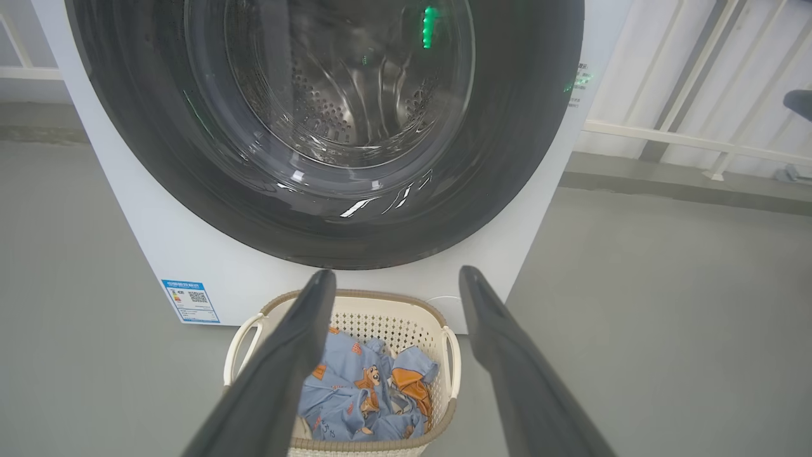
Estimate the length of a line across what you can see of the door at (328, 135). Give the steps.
True size ≈ 44.9 cm
Opposite edges: (120, 135), (554, 135)
Apparent size = 554 - 120 = 434 px
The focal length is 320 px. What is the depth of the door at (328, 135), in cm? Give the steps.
Distance from the camera = focal length * true size / apparent size = 320 * 44.9 / 434 = 33.1 cm
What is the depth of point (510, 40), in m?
0.29
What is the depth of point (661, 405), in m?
0.54
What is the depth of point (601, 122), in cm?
123.5
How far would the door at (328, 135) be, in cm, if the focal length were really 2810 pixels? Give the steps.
Distance from the camera = focal length * true size / apparent size = 2810 * 44.9 / 434 = 290.7 cm
